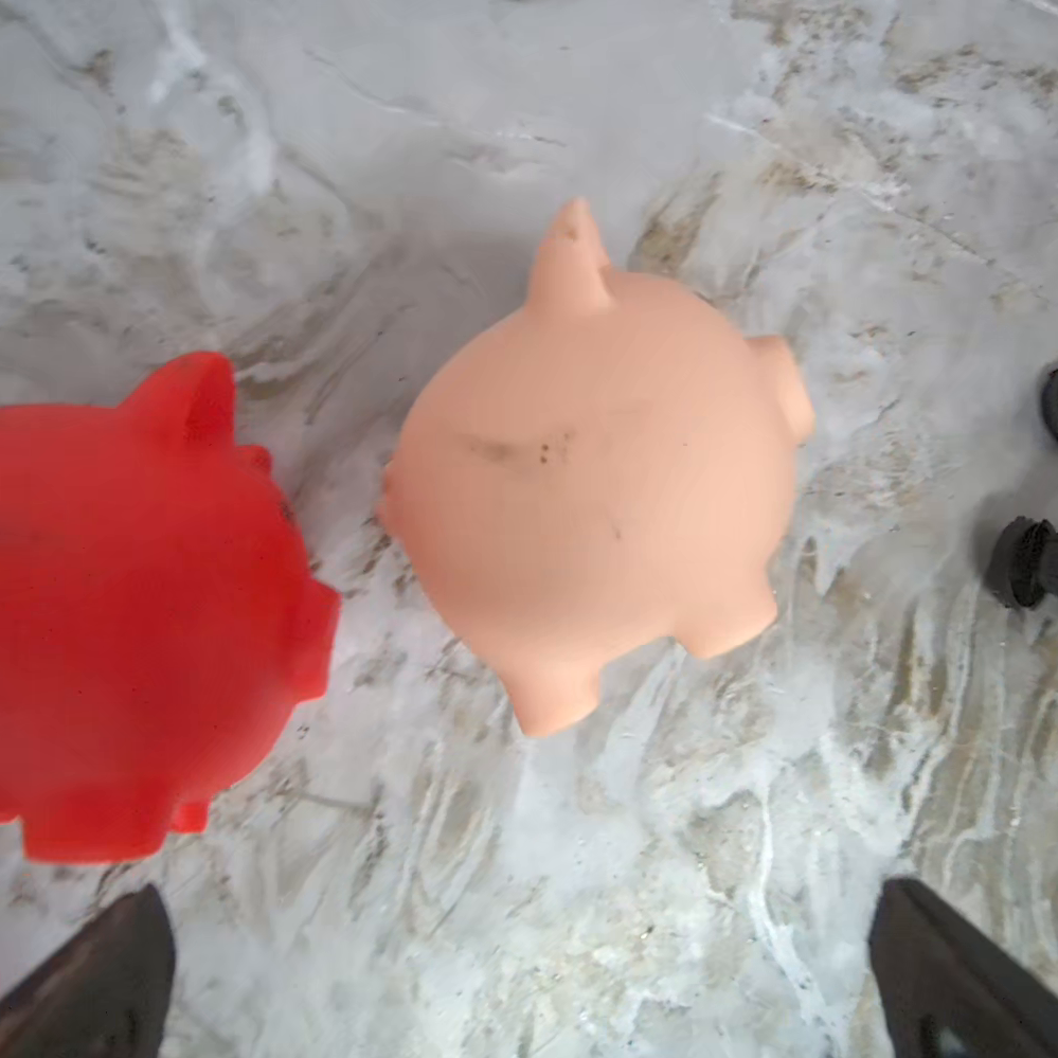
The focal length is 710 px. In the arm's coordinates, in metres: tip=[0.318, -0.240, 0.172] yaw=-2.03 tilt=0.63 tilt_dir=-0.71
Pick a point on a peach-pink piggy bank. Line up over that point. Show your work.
Peach-pink piggy bank: at (585, 507)
Going straight down, the gripper lands at: (445, 738)
Offset right in the image ≈ 0.024 m
Offset up in the image ≈ 0.061 m
Image right, in the arm's axes = (cos(yaw), sin(yaw)) = (cos(-2.03), sin(-2.03)) = (-0.443, -0.896)
Image up, in the arm's axes = (-sin(yaw), cos(yaw)) = (0.896, -0.443)
Move = offset right * image right + offset up * image up = 0.024 * (-0.443, -0.896) + 0.061 * (0.896, -0.443) = (0.044, -0.049) m
Target = tip + move = (0.318, -0.240) + (0.044, -0.049) = (0.362, -0.289) m
Distance to move = sqrt(0.044^2 + (-0.049)^2) = 0.066 m
Lined up to begin with (within 0.02 m)? 0.066 >= 0.02, so no
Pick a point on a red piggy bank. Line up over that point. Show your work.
Red piggy bank: at (55, 613)
Going straight down, the gripper lands at: (445, 738)
Offset right in the image ≈ -0.086 m
Offset up in the image ≈ 0.039 m
Image right, in the arm's axes = (cos(yaw), sin(yaw)) = (cos(-2.03), sin(-2.03)) = (-0.443, -0.896)
Image up, in the arm's axes = (-sin(yaw), cos(yaw)) = (0.896, -0.443)
Move = offset right * image right + offset up * image up = -0.086 * (-0.443, -0.896) + 0.039 * (0.896, -0.443) = (0.073, 0.060) m
Target = tip + move = (0.318, -0.240) + (0.073, 0.060) = (0.391, -0.180) m
Distance to move = sqrt(0.073^2 + 0.060^2) = 0.094 m
Lined up to begin with (within 0.02 m)? 0.094 >= 0.02, so no
